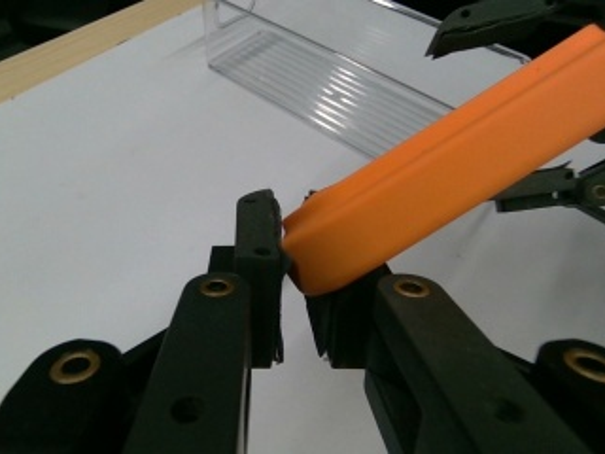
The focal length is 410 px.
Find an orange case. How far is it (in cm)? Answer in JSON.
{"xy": [594, 78], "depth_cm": 8.0}
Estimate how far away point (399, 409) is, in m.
0.073
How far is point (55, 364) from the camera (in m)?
0.061
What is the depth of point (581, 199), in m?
0.144
